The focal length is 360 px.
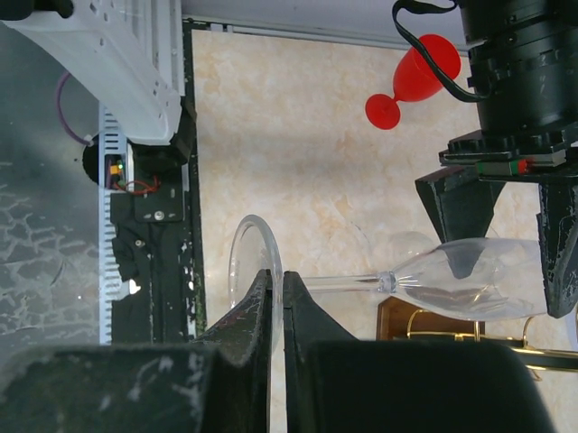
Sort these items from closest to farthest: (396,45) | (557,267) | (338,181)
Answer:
(557,267) → (338,181) → (396,45)

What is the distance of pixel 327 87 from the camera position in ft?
2.157

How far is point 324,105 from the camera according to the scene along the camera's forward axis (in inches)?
25.55

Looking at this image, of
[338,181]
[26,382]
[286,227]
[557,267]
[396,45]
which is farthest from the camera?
[396,45]

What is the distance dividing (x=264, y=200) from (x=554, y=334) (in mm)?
636

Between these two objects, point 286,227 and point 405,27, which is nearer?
point 286,227

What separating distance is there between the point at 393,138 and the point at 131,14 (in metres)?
0.505

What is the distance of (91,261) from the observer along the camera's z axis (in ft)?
1.624

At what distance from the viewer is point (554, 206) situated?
17.1 centimetres

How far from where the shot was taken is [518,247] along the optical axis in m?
0.217

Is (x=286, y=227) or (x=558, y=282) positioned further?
(x=286, y=227)

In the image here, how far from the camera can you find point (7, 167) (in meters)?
0.487

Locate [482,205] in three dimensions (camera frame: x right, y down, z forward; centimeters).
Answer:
(14.4, -1.1, 26.1)

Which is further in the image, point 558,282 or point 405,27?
point 405,27

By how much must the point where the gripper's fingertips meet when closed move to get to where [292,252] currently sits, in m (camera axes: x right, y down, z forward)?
(0.009, 0.033, 0.432)

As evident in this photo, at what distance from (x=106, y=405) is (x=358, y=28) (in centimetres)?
80.9

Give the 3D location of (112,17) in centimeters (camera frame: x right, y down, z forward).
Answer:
(-13.8, -15.8, 27.3)

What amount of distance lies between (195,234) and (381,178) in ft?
1.137

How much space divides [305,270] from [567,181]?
0.441 meters

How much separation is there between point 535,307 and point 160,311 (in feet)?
1.487

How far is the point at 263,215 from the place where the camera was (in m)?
0.581

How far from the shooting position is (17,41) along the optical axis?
0.523 metres

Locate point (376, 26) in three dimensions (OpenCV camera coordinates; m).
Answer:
(0.178, -0.395, 0.718)

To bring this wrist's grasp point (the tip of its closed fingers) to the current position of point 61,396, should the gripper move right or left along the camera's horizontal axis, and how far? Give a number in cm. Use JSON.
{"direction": "left", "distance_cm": 1.6}

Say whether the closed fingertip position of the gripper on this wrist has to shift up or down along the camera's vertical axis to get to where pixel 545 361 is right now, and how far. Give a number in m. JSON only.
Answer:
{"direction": "down", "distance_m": 0.121}

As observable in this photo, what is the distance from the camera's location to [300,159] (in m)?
0.616

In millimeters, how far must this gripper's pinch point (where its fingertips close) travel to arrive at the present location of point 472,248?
134
